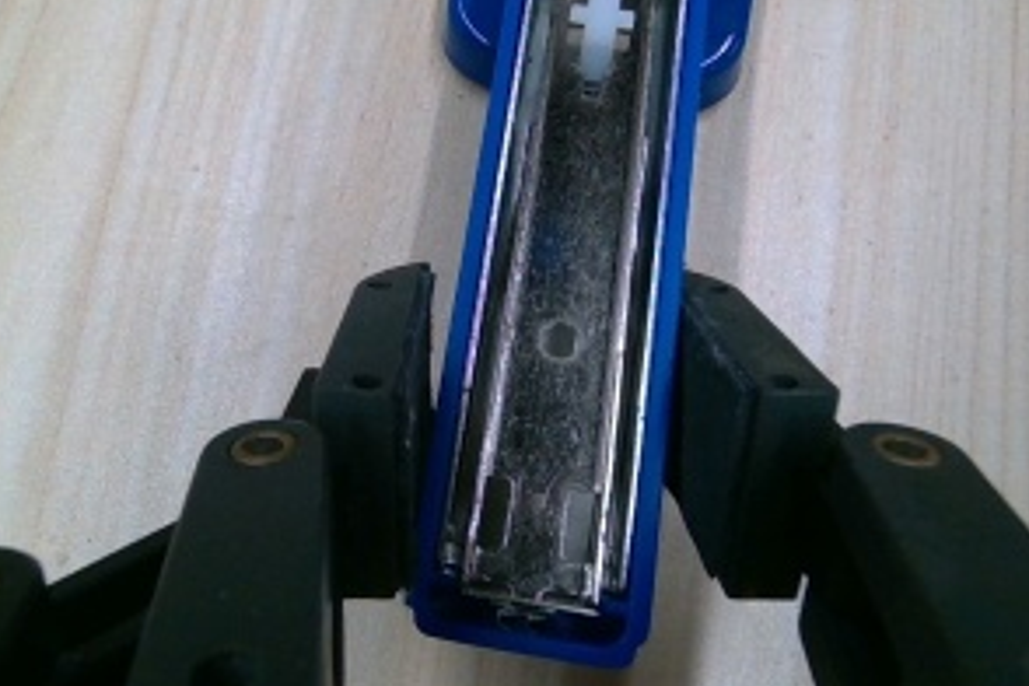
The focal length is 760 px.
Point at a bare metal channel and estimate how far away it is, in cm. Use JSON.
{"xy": [533, 544], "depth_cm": 7.7}
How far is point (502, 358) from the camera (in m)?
0.08
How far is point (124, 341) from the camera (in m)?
0.12
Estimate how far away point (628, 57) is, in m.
0.09
